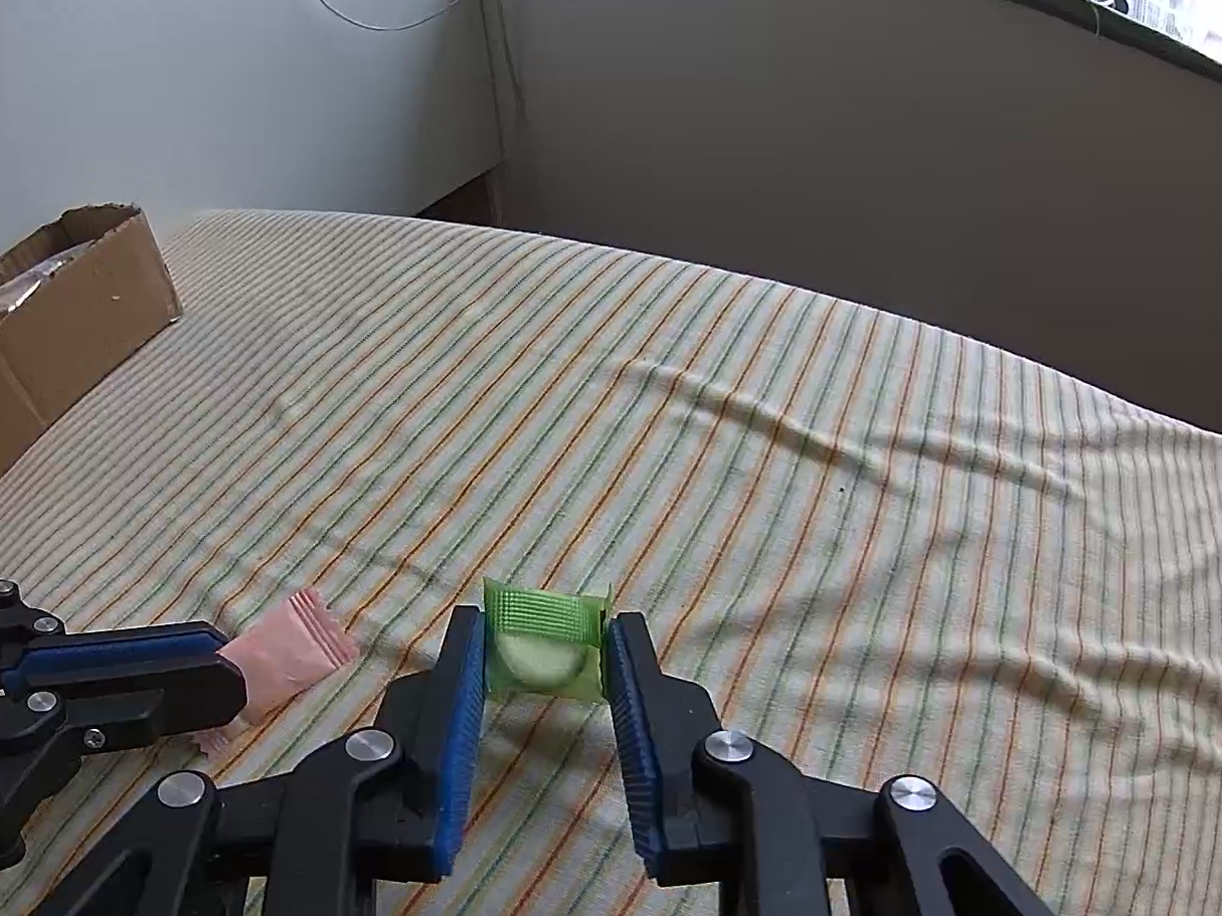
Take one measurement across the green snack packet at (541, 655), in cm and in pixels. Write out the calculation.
Physical size ≈ 2.1 cm
Endpoints: (538, 692), (548, 591)
Apparent size = √((548 - 538)² + (692 - 591)²) = 101 px
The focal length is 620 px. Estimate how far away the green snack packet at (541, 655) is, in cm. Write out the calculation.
Depth = focal length · physical size / apparent size = 620 · 2.1 / 101 = 12.9 cm
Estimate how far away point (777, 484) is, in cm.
16.4
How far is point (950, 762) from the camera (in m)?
0.104
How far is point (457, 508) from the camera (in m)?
0.171
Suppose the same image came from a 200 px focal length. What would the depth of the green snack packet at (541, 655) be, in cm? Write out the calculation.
Depth = focal length · physical size / apparent size = 200 · 2.1 / 101 = 4.2 cm
